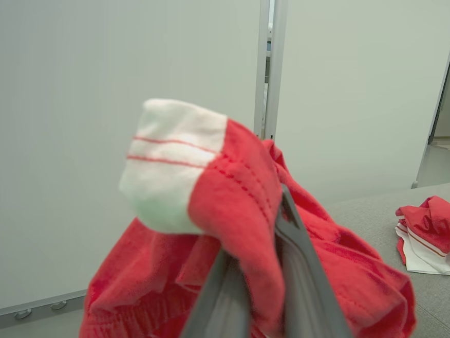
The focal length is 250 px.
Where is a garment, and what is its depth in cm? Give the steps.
Location: (445, 246)
Edge pixels: (449, 202), (449, 274)
Size in pixels = 274 - 202 = 72 px
Real size ≈ 12.5 cm
Depth = focal length × real size / size in pixels = 250 × 12.5 / 72 = 43.4 cm
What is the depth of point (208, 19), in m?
0.64
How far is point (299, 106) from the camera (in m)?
0.86
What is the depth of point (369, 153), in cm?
110.9
